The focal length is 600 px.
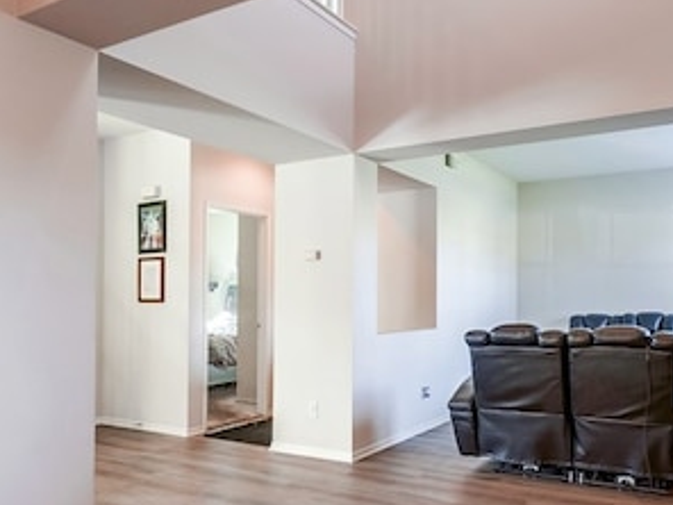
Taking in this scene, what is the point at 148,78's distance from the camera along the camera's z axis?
333 centimetres

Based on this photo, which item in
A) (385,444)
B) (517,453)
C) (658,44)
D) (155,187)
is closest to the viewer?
(658,44)

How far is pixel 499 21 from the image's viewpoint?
408cm

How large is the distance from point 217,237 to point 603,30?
7.88 metres

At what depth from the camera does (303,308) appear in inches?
195

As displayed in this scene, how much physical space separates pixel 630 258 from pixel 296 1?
5202mm

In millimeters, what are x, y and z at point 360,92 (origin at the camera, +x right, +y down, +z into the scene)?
(217, -1253, 4772)

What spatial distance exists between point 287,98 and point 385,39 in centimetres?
110

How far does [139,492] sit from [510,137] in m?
3.38

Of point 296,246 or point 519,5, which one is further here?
point 296,246

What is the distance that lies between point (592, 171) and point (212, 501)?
580 cm

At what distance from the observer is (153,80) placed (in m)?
3.36

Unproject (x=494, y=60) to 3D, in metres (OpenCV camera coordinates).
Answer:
(1.10, -1.31, 4.05)

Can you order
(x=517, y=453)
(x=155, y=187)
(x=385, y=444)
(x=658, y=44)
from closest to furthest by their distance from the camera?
(x=658, y=44)
(x=517, y=453)
(x=385, y=444)
(x=155, y=187)

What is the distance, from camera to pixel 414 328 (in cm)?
584

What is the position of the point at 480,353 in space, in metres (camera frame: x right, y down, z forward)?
(1.02, 0.70, 4.06)

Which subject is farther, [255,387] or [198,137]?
[255,387]

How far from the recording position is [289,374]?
4988 mm

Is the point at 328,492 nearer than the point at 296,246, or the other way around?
the point at 328,492

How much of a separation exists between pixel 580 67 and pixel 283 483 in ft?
10.9

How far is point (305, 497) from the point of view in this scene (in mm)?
3757

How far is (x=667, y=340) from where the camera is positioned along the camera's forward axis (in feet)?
11.3

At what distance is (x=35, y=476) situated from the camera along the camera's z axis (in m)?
2.62
